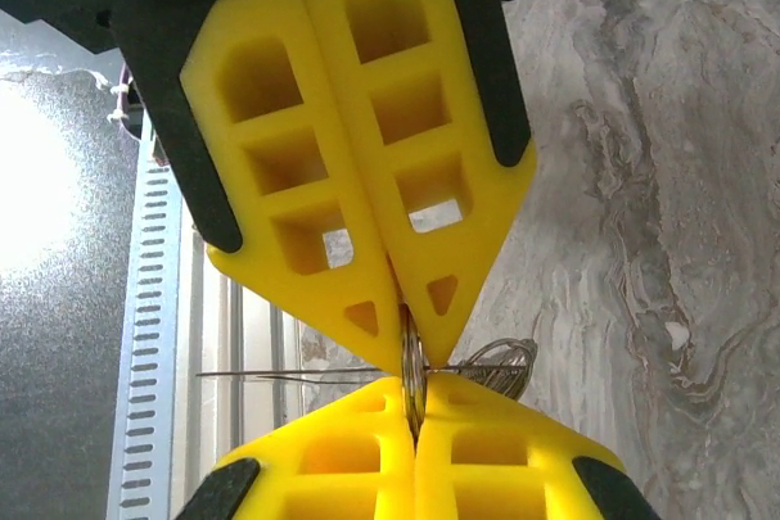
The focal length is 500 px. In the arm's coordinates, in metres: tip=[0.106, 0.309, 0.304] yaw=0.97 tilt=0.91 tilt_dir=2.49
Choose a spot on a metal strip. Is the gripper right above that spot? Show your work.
Metal strip: pixel (143, 430)
Where the gripper would land: (387, 448)
Offset right in the picture ≈ -0.170 m
Offset up in the picture ≈ 0.013 m
Picture right, in the arm's axes = (cos(yaw), sin(yaw)) = (cos(0.97), sin(0.97)) = (0.565, 0.825)
Picture up, in the arm's axes = (-sin(yaw), cos(yaw)) = (-0.825, 0.565)
Move = offset right * picture right + offset up * picture up = -0.170 * (0.565, 0.825) + 0.013 * (-0.825, 0.565) = (-0.107, -0.133) m
Target = tip + move = (0.106, 0.309) + (-0.107, -0.133) = (-0.001, 0.176) m
Length of the move = sqrt((-0.107)^2 + (-0.133)^2) = 0.171 m
Lined up (within 0.02 m)? 0.171 >= 0.02, so no
